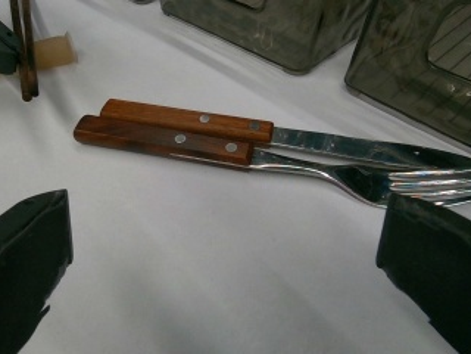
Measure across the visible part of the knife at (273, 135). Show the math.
Physical size: about 18.0 cm
Edge pixels: (104, 107), (461, 166)
Size in the image = sqrt((461 - 104)^2 + (166 - 107)^2) = 362 px
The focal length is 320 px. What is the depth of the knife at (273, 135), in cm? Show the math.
Depth = focal length * physical size / size in the image = 320 * 18.0 / 362 = 15.9 cm
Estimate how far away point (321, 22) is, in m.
0.181
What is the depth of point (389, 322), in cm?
11.2
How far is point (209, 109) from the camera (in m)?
0.190
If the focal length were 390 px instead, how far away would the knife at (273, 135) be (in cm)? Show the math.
Depth = focal length * physical size / size in the image = 390 * 18.0 / 362 = 19.4 cm
